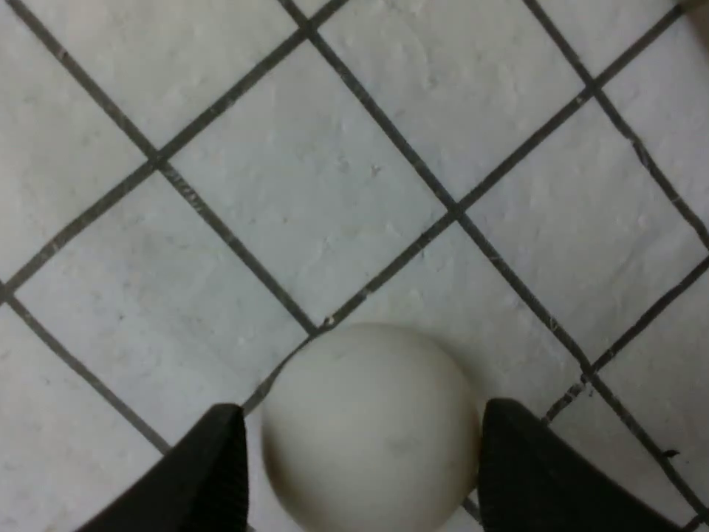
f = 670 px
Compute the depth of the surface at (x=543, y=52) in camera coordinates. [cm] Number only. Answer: 14.4
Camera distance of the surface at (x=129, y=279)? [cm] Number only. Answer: 13.3
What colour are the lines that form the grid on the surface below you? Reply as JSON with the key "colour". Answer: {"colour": "dark grey"}
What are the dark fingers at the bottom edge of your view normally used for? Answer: They are normally used for grasping and holding objects.
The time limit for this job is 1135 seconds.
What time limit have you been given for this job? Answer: 1135 seconds
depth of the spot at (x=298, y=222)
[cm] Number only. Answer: 13.8
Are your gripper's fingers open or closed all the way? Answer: My gripper is partly open, with a wide gap between its two fingers.
